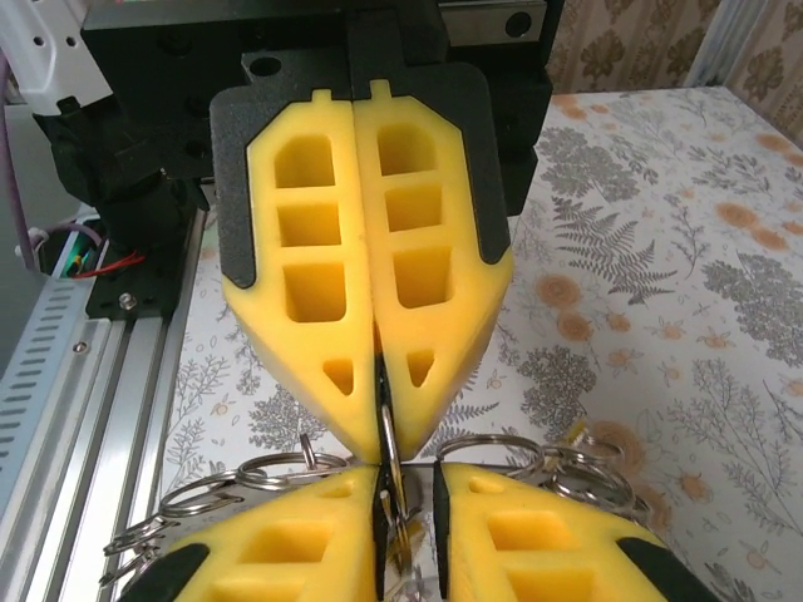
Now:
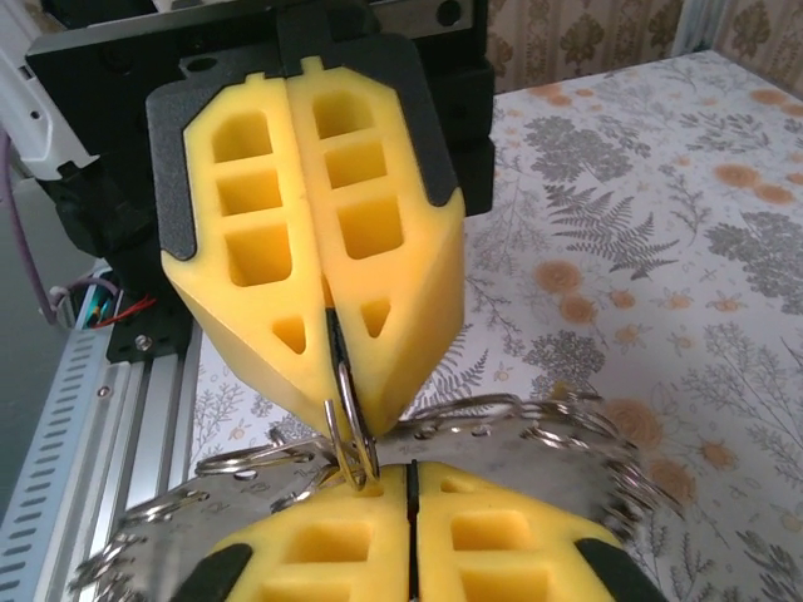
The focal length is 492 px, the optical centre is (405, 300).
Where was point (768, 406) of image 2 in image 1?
[745, 446]
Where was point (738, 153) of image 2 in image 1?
[740, 194]
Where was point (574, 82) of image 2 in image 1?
[590, 96]
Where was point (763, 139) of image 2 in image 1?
[764, 184]
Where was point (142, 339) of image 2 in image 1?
[126, 297]
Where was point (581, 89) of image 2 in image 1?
[596, 105]
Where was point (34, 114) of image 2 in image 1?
[37, 40]
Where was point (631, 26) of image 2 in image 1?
[652, 50]
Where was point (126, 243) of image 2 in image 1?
[123, 194]
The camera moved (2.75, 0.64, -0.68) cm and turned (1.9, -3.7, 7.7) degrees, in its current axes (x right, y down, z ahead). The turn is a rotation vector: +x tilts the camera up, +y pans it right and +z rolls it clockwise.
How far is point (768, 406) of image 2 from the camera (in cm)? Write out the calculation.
Match in image 1: (745, 446)
Lens distortion: small
Corrected for the turn = (745, 446) rotated by (-1.9, 3.7, -7.7) degrees = (817, 420)
Parallax in x = 817 - 768 = 49 px
Pixels from centre = 817 - 405 = 412 px
Depth = (focal length * move right - pixels from centre * move ahead) / parallax = (492 * 2.75 - 412 * (-0.68)) / 49 = (1353 - (-280.16)) / 49 = 1633.16 / 49 = 33.3 cm
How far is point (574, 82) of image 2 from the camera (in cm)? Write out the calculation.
Match in image 1: (590, 96)
Lens distortion: small
Corrected for the turn = (590, 96) rotated by (-1.9, 3.7, -7.7) degrees = (596, 85)
Parallax in x = 596 - 574 = 22 px
Pixels from centre = 596 - 405 = 191 px
Depth = (focal length * move right - pixels from centre * move ahead) / parallax = (492 * 2.75 - 191 * (-0.68)) / 22 = (1353 - (-129.88)) / 22 = 1482.88 / 22 = 67.4 cm
